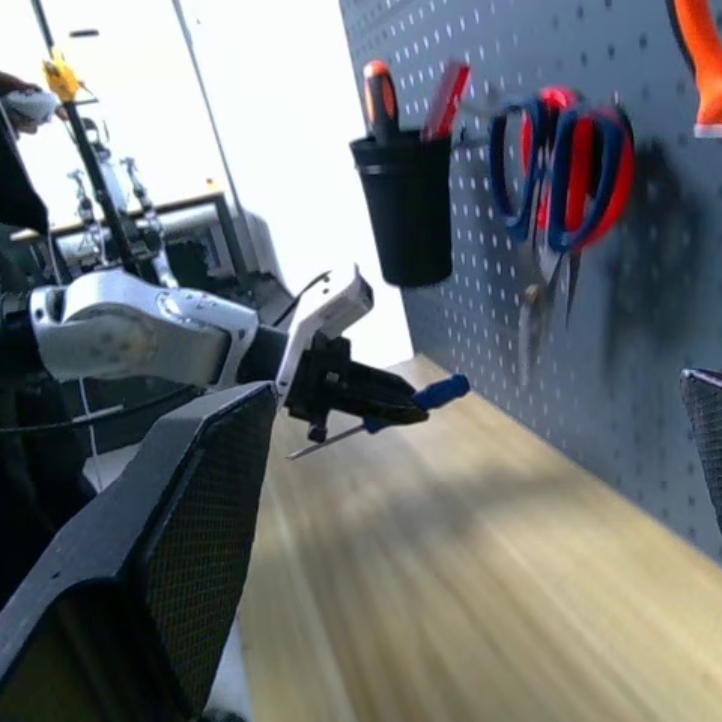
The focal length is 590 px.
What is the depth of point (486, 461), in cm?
54.5
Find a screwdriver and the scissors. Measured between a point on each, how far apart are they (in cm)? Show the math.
Screwdriver: at (379, 86), depth ~ 43.6 cm
Scissors: at (576, 146), depth ~ 31.9 cm
Offset in the image plane ~ 14.5 cm
Depth offset = 43.6 - 31.9 = 11.7 cm
Distance = sqrt(offset in the image plane**2 + depth offset**2) = sqrt(14.5**2 + 11.7**2) = 18.6 cm
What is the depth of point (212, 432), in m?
0.07
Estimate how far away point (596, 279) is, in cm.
38.4
